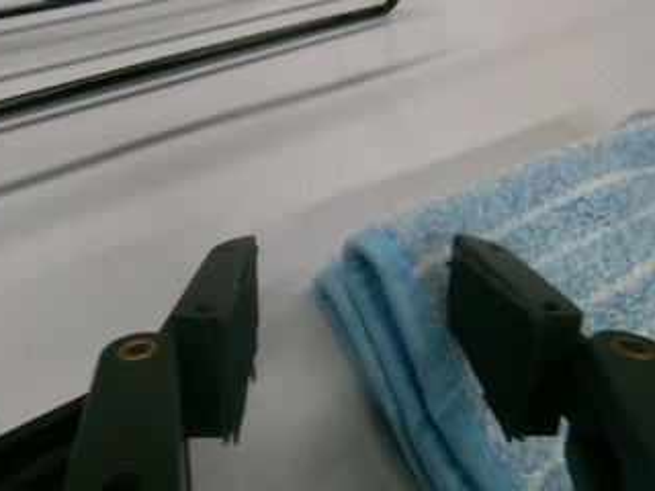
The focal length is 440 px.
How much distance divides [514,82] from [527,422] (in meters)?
0.15

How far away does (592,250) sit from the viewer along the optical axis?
12.3 centimetres

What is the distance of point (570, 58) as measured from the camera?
0.20 m

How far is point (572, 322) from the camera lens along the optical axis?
0.07 metres

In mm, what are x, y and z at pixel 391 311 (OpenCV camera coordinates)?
(13, 14, 93)

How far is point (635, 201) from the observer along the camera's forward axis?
134 mm

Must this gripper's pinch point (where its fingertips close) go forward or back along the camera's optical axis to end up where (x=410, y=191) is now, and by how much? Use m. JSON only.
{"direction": "forward", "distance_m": 0.036}

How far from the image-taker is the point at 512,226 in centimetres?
11.4

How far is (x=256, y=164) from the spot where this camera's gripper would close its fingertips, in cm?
5.0

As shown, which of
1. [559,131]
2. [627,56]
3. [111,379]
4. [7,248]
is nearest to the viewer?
[111,379]

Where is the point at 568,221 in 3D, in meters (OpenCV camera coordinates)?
(0.065, -0.006, 0.122)

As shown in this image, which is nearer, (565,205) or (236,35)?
(565,205)

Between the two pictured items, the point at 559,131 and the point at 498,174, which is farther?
the point at 559,131

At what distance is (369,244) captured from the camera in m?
0.09

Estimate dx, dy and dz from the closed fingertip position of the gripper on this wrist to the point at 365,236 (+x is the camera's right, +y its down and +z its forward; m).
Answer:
(0.003, -0.008, -0.018)

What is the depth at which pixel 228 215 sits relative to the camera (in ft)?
0.43

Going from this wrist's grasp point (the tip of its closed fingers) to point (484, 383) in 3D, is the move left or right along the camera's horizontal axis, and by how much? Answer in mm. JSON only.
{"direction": "right", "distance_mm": 24}

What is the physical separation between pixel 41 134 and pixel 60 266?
1.69 inches

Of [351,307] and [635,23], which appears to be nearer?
[351,307]

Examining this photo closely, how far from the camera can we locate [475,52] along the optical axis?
18.3 cm

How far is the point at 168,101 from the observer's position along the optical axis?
0.460 ft

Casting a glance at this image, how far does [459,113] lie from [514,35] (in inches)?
2.24

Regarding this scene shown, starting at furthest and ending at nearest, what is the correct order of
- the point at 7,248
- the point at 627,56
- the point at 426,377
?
the point at 627,56 → the point at 7,248 → the point at 426,377

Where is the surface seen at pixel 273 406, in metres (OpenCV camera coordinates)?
(-0.014, 0.041, 0.113)

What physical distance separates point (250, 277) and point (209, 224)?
1.77 inches

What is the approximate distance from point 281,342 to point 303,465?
31 mm

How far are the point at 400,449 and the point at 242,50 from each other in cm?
13.7
